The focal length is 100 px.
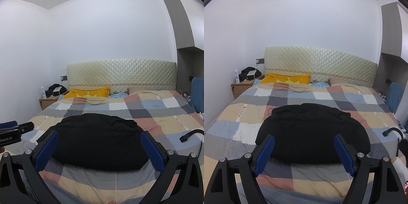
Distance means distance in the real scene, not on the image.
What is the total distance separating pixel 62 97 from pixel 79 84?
33.4 centimetres

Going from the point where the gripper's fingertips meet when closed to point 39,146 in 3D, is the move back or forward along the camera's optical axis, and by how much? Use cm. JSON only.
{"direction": "back", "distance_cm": 5.9}

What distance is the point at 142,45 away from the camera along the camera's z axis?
114.5 cm

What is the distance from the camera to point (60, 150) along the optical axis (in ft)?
1.133

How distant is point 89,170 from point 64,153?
139 millimetres

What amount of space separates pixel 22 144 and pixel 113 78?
129.8cm

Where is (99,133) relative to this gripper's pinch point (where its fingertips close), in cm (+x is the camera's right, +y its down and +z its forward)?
(-0.7, 9.6, 27.0)

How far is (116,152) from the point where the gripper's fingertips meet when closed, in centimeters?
27.1

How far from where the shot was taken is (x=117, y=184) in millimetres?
277

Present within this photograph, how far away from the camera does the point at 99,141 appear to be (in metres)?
0.369

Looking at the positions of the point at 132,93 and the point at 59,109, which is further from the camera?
the point at 132,93

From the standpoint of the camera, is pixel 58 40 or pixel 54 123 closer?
pixel 54 123

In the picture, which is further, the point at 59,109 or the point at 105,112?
the point at 59,109

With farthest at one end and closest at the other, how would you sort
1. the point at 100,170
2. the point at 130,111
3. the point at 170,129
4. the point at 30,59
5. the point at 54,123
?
the point at 30,59, the point at 130,111, the point at 54,123, the point at 170,129, the point at 100,170

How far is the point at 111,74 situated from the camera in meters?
1.325

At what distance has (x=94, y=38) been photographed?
49.32 inches

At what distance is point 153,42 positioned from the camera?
1088mm

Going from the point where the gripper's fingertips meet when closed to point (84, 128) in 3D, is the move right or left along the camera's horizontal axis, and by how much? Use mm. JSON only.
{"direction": "left", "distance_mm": 80}

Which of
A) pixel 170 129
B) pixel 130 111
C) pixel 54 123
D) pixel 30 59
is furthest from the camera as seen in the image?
pixel 30 59

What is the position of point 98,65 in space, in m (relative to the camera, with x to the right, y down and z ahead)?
(-0.047, -0.531, 1.325)

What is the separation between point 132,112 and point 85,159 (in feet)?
2.070

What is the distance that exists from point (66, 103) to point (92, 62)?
0.698m

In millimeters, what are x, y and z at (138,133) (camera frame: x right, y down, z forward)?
(171, 149, 415)

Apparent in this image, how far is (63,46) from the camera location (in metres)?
1.385

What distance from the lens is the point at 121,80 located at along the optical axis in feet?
4.327

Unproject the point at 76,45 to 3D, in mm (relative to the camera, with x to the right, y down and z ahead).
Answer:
(-413, -926, 1345)

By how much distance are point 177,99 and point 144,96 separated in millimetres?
422
